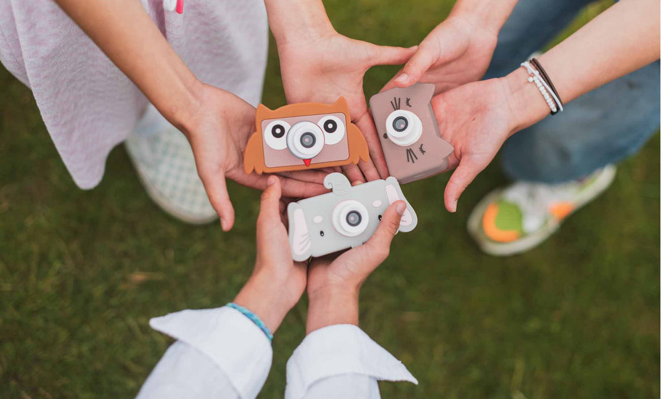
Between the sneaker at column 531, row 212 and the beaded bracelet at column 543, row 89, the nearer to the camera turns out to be the beaded bracelet.
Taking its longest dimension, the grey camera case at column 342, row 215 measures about 10.8 cm.
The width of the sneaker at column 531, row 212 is 7.7 cm.
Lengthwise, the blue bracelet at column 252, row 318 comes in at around 4.2 cm.
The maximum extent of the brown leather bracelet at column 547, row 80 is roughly 5.3 cm.
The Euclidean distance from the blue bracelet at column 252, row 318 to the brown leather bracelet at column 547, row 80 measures 33.8 cm.
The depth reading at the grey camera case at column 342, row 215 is 54.6 cm.
